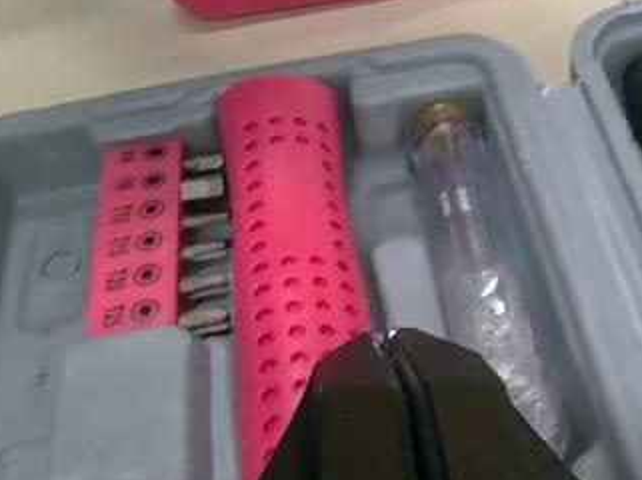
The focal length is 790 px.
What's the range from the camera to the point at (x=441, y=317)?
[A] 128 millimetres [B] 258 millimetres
[A] 128 millimetres
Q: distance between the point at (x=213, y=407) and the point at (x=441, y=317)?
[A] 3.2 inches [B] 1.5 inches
[B] 1.5 inches
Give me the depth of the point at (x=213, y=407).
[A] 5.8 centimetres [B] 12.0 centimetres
[B] 12.0 centimetres
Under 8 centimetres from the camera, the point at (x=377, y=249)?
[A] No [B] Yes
[A] No
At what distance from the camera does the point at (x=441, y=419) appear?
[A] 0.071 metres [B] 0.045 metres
[A] 0.071 metres
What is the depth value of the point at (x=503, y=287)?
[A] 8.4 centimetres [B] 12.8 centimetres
[B] 12.8 centimetres
